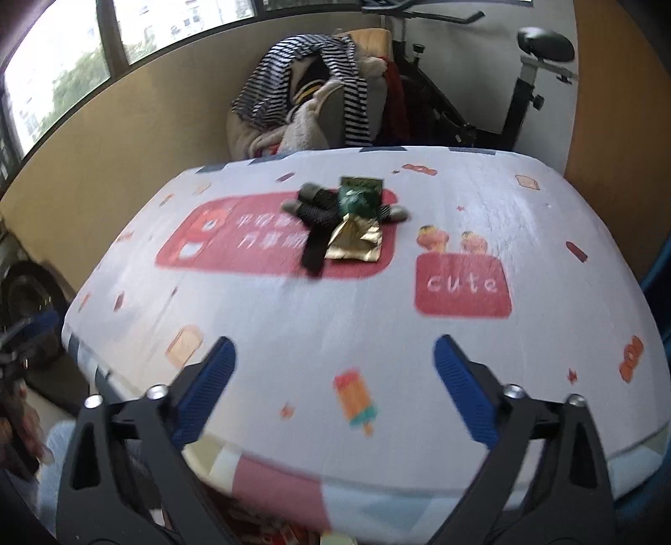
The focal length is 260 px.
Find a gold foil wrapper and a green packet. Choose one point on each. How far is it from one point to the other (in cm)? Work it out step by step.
Gold foil wrapper: at (357, 237), depth ≈ 27.8 cm
Green packet: at (360, 195), depth ≈ 28.8 cm
Offset in the image plane ≈ 5.0 cm
Depth offset = 28.8 - 27.8 = 1.0 cm
Distance = √(offset in the image plane² + depth offset²) = √(5.0² + 1.0²) = 5.1 cm
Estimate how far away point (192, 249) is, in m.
0.355
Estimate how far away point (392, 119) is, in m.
0.801
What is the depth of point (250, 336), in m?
0.230
